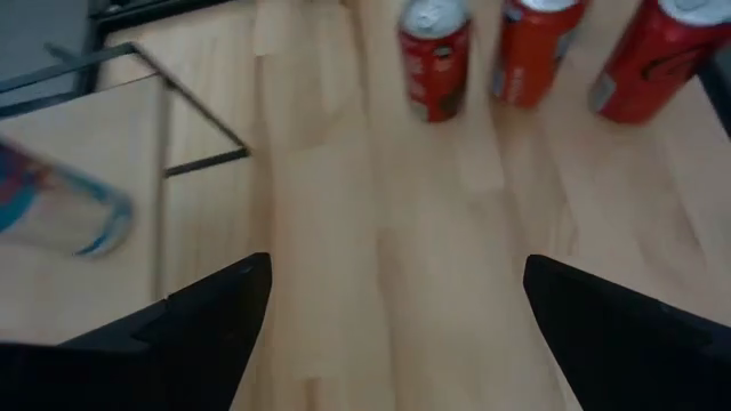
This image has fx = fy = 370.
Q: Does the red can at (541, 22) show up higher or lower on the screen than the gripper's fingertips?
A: The red can at (541, 22) is higher in the image.
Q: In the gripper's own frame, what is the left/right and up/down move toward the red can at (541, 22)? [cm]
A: In the end effector's frame, pointing the fingers straight at the red can at (541, 22) calls for a shift of 12.4 cm to the right and 9.5 cm up.
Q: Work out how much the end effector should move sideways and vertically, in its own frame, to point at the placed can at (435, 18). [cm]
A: Shift 4.3 cm to the right and 9.8 cm up.
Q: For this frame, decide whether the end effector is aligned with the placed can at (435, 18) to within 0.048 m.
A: No
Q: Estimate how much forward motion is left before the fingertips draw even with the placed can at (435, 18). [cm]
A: 23.0 cm in the pointing direction.
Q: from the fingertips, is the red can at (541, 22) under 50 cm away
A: Yes
